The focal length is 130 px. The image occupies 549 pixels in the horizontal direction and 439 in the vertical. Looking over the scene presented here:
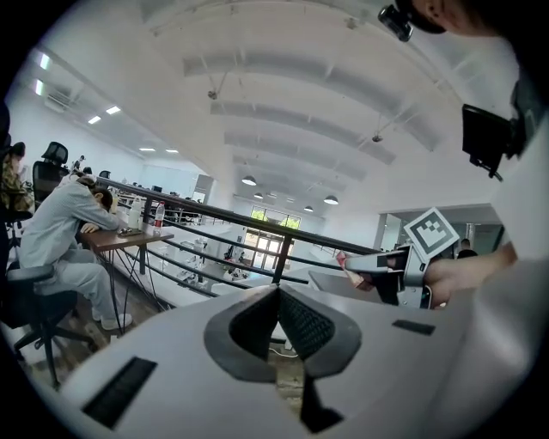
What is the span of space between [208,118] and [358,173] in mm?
5645

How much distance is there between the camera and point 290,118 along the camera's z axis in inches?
116.25

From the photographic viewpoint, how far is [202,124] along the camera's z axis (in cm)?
305.3

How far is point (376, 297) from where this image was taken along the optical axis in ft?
1.949

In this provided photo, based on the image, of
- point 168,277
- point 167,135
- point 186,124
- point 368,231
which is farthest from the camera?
point 368,231

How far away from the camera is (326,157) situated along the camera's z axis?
4232mm

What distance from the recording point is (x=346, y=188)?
5.604 metres

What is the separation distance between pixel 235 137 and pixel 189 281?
19.400ft

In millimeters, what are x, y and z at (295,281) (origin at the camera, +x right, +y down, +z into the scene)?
(182, 527, 1032)

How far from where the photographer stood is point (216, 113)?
308.5cm

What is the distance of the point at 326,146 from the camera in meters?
3.651

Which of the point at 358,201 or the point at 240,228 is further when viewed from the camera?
the point at 240,228

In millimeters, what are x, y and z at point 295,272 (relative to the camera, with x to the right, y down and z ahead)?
(437, 1087, 2510)

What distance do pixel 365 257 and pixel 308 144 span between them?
4589mm

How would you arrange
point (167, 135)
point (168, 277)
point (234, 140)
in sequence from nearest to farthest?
point (168, 277), point (167, 135), point (234, 140)

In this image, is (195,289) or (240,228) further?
(240,228)

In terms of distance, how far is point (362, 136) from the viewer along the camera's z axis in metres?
2.690

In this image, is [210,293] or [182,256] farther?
[182,256]

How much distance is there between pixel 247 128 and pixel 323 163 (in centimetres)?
294.0

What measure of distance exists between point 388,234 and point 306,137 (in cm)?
466.8

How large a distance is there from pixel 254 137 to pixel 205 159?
189.7 cm

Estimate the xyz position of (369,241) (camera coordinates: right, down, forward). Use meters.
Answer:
(3.163, 0.740, 3.709)

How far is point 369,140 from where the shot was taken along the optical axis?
2681 millimetres
